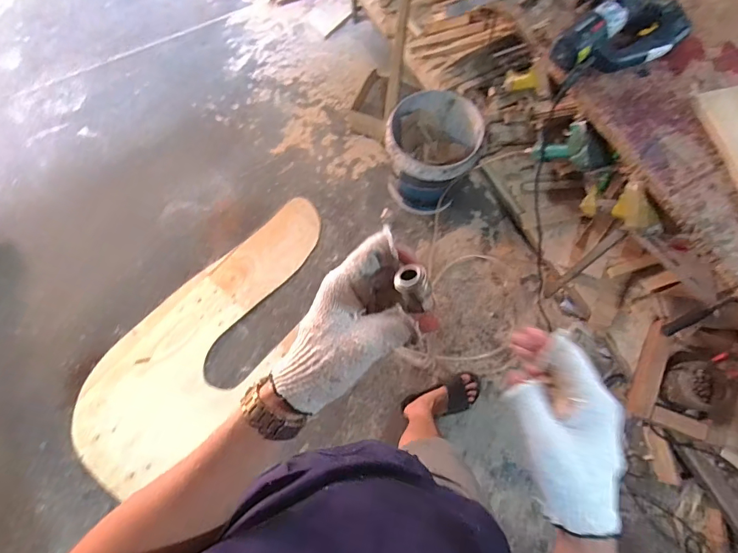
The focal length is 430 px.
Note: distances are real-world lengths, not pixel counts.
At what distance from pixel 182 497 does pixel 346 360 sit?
17.0cm

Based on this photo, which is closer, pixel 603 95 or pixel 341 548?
pixel 341 548

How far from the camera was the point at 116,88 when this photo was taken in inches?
62.40

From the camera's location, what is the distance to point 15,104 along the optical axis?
1513 mm

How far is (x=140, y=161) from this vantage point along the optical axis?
60.21 inches

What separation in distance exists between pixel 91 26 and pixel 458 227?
155.5 cm

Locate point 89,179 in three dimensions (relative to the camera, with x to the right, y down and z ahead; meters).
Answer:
(-0.962, -0.336, 1.495)

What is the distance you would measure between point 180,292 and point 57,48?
3.407 ft

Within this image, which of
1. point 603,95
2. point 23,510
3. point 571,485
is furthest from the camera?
point 23,510

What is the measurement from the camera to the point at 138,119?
61.28 inches

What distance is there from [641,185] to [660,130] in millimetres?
100

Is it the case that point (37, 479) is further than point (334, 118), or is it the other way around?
point (334, 118)

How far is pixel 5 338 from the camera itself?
52.20 inches

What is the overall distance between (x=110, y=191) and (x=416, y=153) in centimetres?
106.1

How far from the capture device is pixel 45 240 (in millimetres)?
1411

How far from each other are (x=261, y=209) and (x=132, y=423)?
789 mm

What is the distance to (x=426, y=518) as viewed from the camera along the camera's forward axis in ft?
1.319

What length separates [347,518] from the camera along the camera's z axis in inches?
14.43

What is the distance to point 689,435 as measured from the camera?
1060mm

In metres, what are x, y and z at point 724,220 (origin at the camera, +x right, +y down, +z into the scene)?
(0.592, -0.094, 0.722)

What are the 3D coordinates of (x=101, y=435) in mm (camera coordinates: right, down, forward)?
(-792, 471, 1287)

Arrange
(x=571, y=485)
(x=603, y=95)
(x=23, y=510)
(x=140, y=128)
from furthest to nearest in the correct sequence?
(x=140, y=128) > (x=23, y=510) > (x=603, y=95) > (x=571, y=485)

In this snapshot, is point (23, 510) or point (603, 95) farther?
point (23, 510)
